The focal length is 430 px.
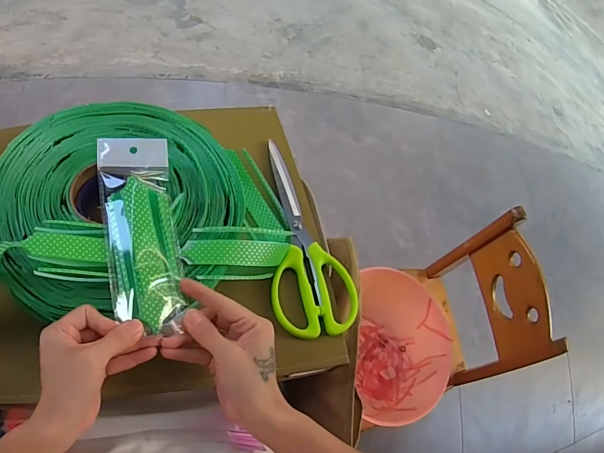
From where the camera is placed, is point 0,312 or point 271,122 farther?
point 271,122

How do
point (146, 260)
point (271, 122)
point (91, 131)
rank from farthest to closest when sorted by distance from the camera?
1. point (271, 122)
2. point (91, 131)
3. point (146, 260)

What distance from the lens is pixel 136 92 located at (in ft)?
3.723

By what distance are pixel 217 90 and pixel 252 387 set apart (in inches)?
42.22

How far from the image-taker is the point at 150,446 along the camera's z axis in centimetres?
32.0

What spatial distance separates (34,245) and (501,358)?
723 mm

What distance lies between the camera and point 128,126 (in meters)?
0.436

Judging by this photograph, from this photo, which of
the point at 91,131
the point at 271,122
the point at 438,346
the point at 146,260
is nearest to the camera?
the point at 146,260

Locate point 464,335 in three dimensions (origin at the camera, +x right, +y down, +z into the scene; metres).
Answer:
(0.485, 0.286, 1.144)

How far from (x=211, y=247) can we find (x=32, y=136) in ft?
0.769

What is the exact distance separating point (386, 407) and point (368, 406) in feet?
0.105

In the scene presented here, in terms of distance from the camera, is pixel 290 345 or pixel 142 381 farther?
pixel 290 345

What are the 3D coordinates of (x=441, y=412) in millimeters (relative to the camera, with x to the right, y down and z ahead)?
(390, 447, 994)

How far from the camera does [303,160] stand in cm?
119.1

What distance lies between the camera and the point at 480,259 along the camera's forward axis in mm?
716

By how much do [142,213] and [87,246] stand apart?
0.198ft

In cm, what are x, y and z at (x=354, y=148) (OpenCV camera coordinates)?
(16.7, -23.2, 128.8)

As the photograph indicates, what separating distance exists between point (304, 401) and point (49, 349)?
1.005 ft

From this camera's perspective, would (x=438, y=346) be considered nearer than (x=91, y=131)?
No

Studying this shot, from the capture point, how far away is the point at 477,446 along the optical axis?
3.262ft

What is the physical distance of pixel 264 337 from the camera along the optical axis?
34.9cm

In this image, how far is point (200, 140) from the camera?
17.80 inches

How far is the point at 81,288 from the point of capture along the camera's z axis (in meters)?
0.333
